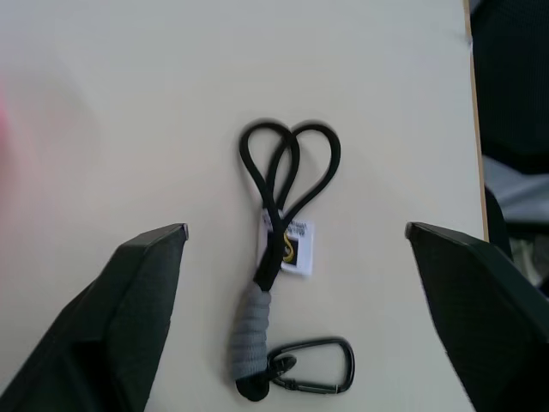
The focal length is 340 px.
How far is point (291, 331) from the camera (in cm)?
15.7
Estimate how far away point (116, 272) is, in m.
0.068
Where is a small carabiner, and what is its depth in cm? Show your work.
Pixel: (280, 365)
Edge pixels: (311, 340), (311, 392)
Apparent size = 392 − 340 = 52 px
Actual size ≈ 2.2 cm
Distance = focal length × actual size / apparent size = 340 × 2.2 / 52 = 14.4 cm
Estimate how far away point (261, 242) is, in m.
0.168
